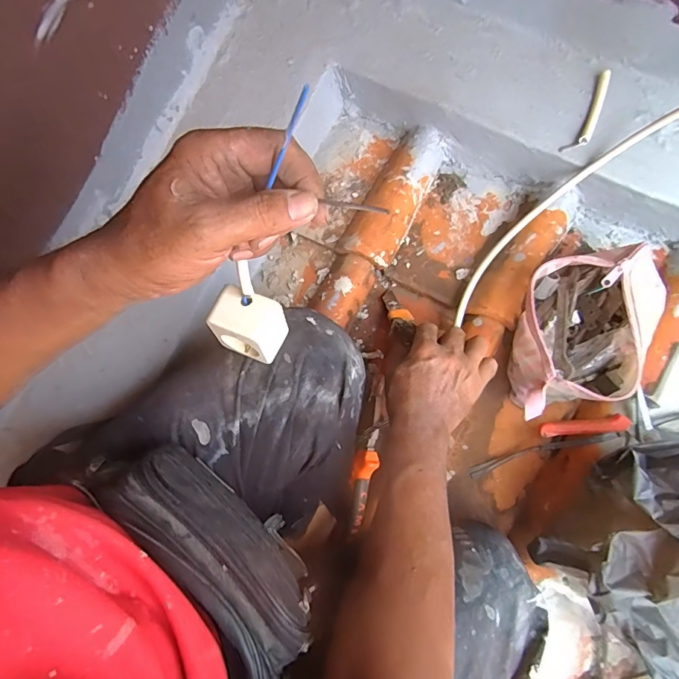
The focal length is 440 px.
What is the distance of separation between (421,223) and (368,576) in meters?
0.43

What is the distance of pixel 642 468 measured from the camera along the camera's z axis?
1.256ft

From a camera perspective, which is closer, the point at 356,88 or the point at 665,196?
the point at 665,196

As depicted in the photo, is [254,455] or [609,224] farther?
[609,224]

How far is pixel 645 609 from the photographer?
43.9 cm

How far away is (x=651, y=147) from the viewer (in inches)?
19.49

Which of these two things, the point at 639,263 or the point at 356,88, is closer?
the point at 639,263

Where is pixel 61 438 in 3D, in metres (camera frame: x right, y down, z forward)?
(-0.292, 0.104, 0.457)

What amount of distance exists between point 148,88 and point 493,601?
0.63 meters

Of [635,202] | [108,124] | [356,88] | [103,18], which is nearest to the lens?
[103,18]

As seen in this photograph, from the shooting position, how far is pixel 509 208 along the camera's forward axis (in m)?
0.58

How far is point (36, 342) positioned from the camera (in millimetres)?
286

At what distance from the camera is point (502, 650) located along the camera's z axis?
39.4 centimetres

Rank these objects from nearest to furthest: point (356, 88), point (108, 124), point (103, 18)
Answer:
point (103, 18), point (108, 124), point (356, 88)

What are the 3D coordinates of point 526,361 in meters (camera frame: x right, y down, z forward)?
(0.215, 0.025, 0.499)

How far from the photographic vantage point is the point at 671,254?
54.2cm

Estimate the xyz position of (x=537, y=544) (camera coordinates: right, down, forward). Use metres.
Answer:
(0.206, 0.213, 0.452)

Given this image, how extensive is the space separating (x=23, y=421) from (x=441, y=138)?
2.078ft

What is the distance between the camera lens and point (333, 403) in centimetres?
43.2

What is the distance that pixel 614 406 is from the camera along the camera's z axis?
1.682 ft

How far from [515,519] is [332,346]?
1.079 feet

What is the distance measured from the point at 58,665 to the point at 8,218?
377 millimetres

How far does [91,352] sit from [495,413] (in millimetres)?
510
